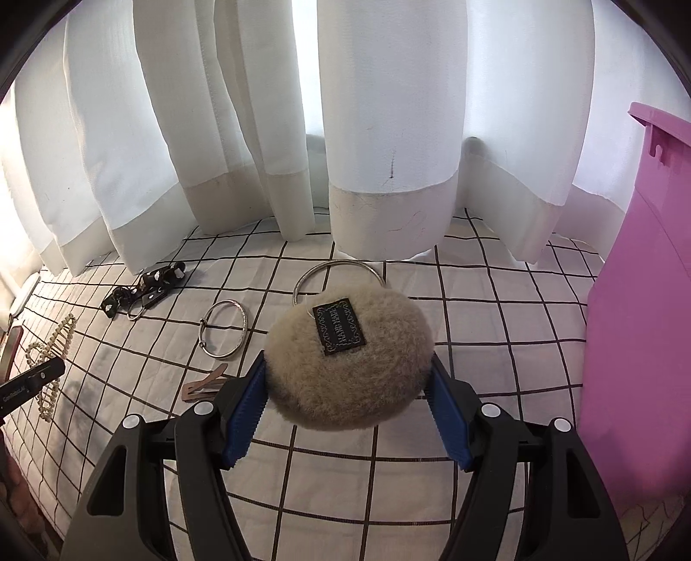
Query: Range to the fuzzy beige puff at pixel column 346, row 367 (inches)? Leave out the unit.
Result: 3.8
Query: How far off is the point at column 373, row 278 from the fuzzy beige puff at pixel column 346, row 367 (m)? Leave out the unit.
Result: 0.126
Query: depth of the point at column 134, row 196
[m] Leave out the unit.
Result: 0.194
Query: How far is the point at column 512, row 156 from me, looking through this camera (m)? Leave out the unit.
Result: 0.178
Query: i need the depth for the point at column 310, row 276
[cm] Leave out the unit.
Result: 22.1
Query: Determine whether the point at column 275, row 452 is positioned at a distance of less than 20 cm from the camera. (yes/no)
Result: yes
